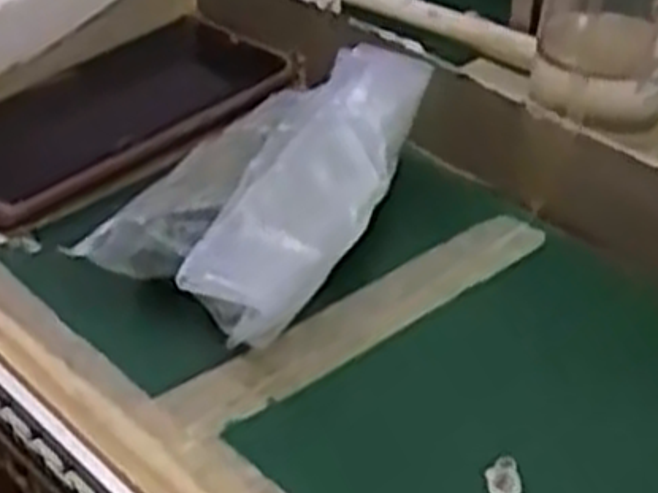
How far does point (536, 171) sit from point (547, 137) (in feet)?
0.06

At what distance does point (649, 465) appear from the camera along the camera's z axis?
0.47 meters

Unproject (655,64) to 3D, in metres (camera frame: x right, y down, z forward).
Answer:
(0.170, -0.095, 0.652)

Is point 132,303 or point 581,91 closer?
point 132,303

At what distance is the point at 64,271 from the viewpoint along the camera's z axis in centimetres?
43.9

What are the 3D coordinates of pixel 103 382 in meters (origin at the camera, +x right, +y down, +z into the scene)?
(-0.075, 0.045, 0.411)

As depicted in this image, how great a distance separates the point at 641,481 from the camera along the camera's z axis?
0.47m

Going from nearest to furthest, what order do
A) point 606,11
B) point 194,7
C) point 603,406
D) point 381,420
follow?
point 381,420 → point 603,406 → point 194,7 → point 606,11

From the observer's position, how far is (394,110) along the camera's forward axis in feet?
1.57

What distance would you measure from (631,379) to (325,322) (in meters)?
0.12

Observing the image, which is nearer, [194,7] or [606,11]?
[194,7]

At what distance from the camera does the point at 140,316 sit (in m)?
0.45

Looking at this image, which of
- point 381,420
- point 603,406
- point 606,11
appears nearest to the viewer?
point 381,420

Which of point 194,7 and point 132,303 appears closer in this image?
point 132,303

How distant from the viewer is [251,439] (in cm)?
39.2

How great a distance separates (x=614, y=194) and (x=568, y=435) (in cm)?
9.0

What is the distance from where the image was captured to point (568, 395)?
0.46 metres

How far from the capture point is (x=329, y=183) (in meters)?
0.45

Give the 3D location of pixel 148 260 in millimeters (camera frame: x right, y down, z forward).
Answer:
(-64, 5, 435)

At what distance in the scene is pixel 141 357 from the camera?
45.9cm

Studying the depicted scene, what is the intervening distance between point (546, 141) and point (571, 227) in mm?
39

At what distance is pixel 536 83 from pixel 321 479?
35.4cm

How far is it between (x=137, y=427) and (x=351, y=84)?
0.542ft
